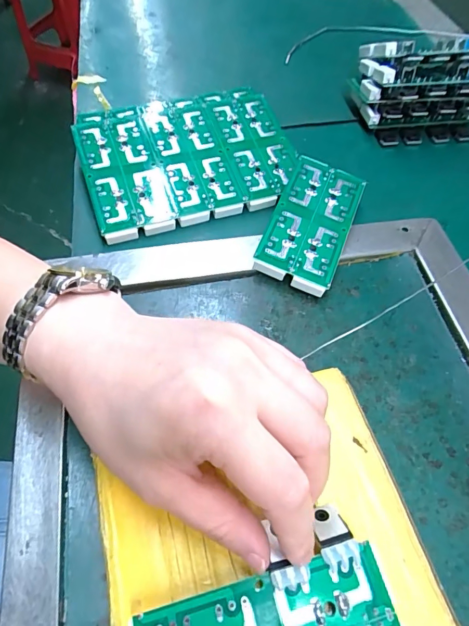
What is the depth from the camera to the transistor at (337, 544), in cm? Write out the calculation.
Edge pixels: (319, 507), (347, 572)
Physical size across the view ≈ 3.1 cm
Size in the image = √((347 - 319)² + (572 - 507)²) = 71 px
Focal length ≈ 410 px
Distance from the camera = focal length · physical size / size in the image = 410 · 3.1 / 71 = 17.9 cm
